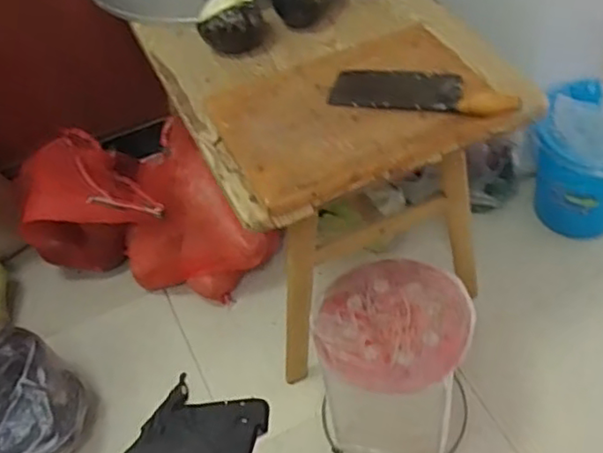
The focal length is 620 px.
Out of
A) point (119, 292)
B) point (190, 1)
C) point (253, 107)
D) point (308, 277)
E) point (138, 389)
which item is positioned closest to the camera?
point (253, 107)

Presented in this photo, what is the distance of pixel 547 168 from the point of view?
1704mm

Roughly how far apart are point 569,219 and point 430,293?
2.333ft

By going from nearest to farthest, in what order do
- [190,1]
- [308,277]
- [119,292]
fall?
[308,277]
[190,1]
[119,292]

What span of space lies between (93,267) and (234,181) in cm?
92.6

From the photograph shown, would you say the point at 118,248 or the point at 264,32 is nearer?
the point at 264,32

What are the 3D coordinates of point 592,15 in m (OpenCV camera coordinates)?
(0.781, -0.559, 1.663)

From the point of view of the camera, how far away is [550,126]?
1.675m

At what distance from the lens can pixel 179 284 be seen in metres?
1.766

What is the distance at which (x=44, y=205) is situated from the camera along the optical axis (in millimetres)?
1721

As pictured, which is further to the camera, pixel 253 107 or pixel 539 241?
pixel 539 241

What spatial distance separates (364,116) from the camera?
1.098m

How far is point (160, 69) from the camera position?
131.0 centimetres

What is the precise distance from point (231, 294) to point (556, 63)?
110.6 centimetres

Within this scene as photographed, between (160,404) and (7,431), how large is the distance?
333 millimetres

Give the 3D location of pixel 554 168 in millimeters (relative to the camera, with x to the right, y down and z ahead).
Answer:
(706, -159, 1691)

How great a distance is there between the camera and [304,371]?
5.174ft

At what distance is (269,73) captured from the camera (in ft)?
4.061

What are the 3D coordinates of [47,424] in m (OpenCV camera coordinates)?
(-0.569, 0.452, 1.428)

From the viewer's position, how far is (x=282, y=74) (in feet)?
4.035

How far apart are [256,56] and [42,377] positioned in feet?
2.800

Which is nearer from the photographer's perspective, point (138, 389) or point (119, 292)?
point (138, 389)

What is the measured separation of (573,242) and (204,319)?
1071 mm
